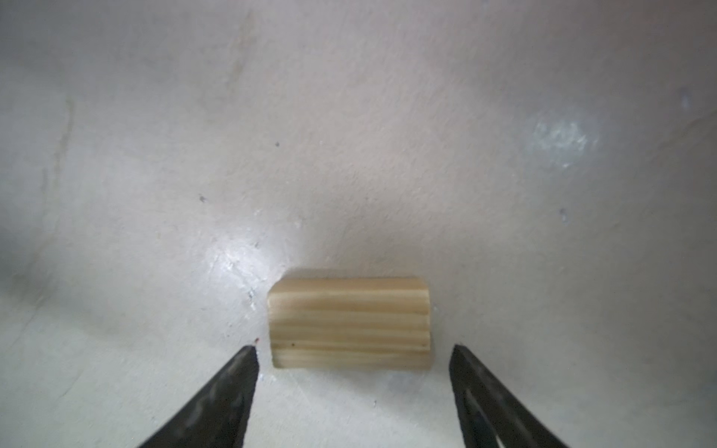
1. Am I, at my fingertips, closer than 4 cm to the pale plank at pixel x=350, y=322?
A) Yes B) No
A
